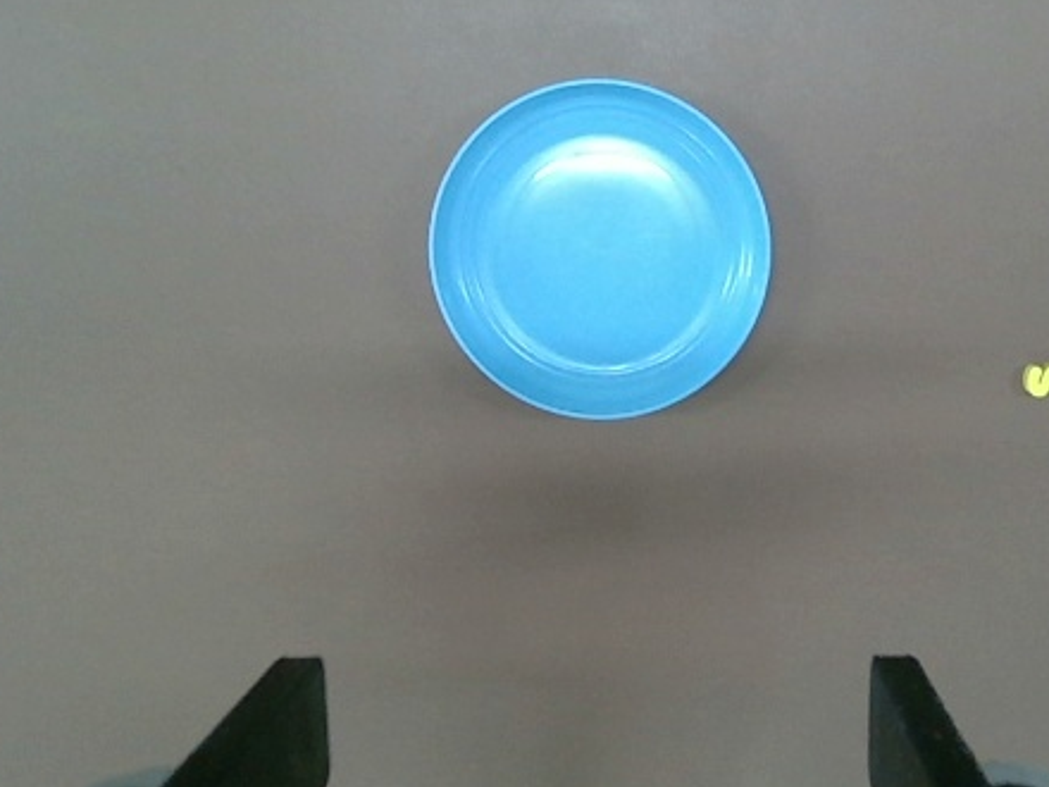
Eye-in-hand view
Do you know how wide the blue plate is?
a. 2.2 in
b. 4.2 in
c. 14.4 in
d. 7.8 in

d.

